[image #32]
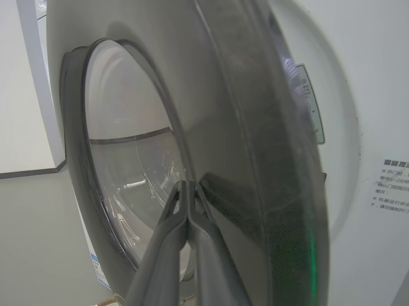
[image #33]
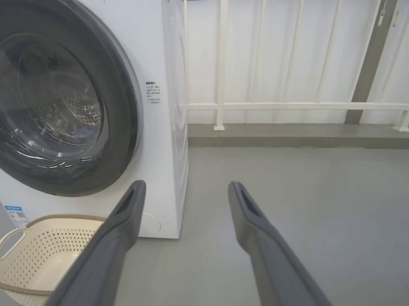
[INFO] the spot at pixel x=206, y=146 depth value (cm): 129
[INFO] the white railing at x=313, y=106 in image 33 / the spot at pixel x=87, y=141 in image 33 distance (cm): 125
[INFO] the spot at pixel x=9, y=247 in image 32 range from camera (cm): 70
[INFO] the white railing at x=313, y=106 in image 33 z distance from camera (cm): 130
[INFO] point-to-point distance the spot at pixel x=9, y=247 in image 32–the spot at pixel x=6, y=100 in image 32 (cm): 93
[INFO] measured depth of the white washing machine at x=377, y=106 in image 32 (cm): 17
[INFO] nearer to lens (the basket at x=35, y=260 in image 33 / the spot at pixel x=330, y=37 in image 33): basket at x=35, y=260 in image 33
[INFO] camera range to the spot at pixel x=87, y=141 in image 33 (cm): 51
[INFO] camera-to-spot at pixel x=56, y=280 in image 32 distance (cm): 59
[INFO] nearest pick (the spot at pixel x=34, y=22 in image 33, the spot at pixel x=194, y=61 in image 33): spot at pixel x=34, y=22 in image 33
